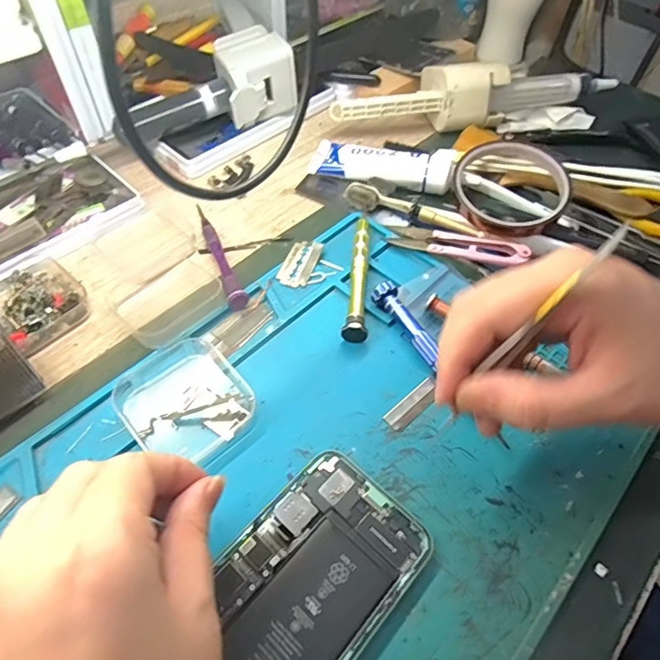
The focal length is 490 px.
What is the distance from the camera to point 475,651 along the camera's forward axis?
8.56 inches

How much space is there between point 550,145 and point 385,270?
22.8cm

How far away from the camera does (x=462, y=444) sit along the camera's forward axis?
0.275 m

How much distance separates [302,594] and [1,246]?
0.303m

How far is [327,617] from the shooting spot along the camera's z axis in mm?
219

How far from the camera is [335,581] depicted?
8.92 inches

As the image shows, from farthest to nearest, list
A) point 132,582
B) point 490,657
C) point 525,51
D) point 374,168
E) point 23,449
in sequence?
point 525,51 > point 374,168 > point 23,449 > point 490,657 > point 132,582

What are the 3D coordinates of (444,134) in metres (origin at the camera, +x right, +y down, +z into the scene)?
(0.106, -0.182, 0.457)

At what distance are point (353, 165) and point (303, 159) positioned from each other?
0.171 feet

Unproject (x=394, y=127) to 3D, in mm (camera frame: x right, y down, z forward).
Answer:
(61, -193, 470)

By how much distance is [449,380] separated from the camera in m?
0.214

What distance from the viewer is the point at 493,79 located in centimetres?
42.6

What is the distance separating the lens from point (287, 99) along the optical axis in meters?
0.428

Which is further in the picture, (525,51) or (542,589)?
(525,51)

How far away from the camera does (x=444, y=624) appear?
0.223 meters

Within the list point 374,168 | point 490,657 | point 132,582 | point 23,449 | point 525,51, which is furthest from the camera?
point 525,51

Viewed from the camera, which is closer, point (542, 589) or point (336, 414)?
point (542, 589)

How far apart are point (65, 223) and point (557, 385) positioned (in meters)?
0.346

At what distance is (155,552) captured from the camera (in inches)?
5.99

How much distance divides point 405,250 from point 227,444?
0.616 feet

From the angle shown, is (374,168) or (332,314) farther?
(374,168)

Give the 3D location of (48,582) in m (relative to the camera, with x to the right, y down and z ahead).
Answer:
(-0.076, 0.068, 0.133)

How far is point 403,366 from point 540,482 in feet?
0.321
